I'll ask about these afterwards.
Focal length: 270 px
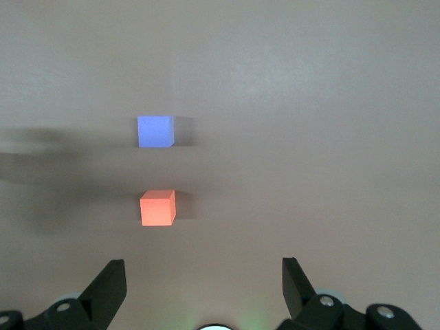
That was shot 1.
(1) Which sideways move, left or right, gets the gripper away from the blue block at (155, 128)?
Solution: right
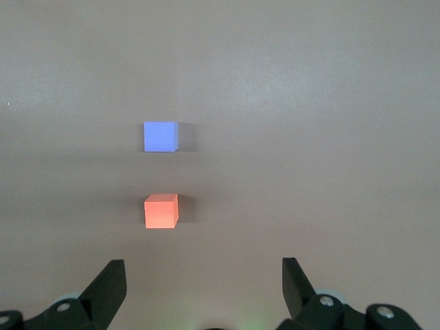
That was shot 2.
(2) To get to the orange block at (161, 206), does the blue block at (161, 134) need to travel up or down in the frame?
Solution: down
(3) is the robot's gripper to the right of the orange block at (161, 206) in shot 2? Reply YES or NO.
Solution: YES
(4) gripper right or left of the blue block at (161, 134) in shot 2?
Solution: right
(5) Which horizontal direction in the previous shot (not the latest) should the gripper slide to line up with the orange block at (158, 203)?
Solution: left
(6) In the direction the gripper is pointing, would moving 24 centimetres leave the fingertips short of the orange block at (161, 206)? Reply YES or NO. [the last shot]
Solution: YES
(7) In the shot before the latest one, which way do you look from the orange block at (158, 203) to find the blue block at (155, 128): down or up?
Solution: up
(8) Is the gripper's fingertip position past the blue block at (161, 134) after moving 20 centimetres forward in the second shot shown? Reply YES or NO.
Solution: NO
